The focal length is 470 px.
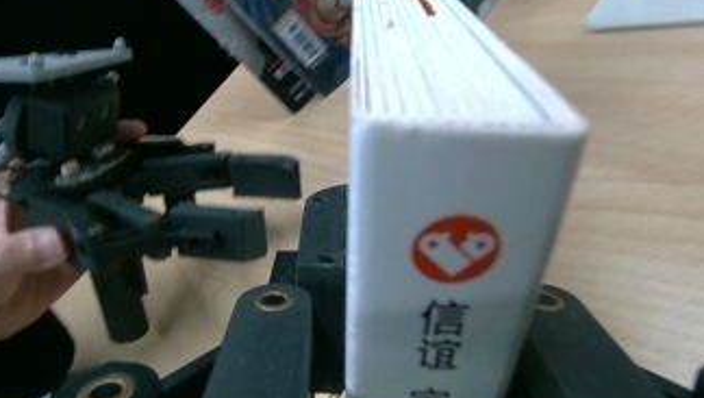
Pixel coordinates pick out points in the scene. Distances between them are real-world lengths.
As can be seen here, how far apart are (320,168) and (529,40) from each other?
0.14 m

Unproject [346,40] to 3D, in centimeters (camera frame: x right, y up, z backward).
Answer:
(-0.4, 12.2, -36.3)

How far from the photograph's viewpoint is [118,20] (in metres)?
1.11

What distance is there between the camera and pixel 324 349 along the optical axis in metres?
0.08

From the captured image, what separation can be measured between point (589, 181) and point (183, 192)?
20.0 cm

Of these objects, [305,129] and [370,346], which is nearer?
[370,346]

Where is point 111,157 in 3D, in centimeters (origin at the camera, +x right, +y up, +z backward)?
(-12.7, 2.2, -24.7)

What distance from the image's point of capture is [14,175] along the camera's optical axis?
0.22 m

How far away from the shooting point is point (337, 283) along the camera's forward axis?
0.08 m

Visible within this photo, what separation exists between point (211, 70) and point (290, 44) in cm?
99.5

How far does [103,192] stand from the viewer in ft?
0.71

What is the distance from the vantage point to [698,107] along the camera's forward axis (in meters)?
0.17

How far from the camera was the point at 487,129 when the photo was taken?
1.60 inches

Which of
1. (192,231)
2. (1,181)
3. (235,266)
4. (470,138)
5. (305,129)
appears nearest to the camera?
(470,138)

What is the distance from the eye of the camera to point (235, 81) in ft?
1.79

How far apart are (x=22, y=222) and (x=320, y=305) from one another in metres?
0.20

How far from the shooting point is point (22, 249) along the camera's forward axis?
20.5cm

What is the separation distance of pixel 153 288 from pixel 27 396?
0.10 m

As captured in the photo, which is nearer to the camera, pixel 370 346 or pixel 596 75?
pixel 370 346

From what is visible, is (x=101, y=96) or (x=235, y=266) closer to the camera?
(x=101, y=96)

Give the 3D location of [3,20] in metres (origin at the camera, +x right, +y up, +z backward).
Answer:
(-0.765, 0.391, -1.009)

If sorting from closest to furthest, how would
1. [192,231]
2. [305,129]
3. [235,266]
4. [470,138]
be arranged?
[470,138], [192,231], [235,266], [305,129]
